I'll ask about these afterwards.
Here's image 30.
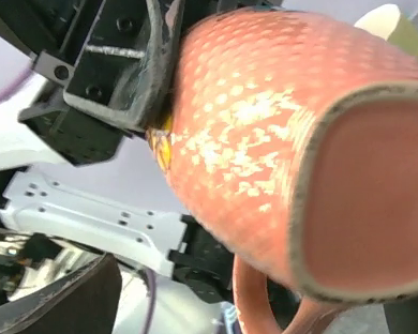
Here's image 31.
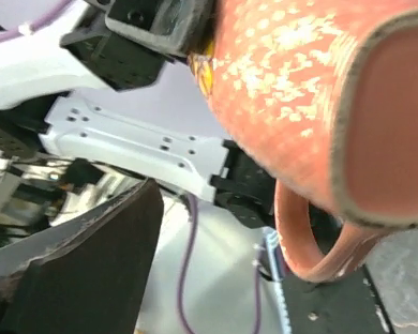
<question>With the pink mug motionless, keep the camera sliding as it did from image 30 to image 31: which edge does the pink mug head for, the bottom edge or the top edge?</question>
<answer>the top edge</answer>
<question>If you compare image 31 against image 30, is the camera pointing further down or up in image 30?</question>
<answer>up</answer>
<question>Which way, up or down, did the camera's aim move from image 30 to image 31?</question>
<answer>down</answer>
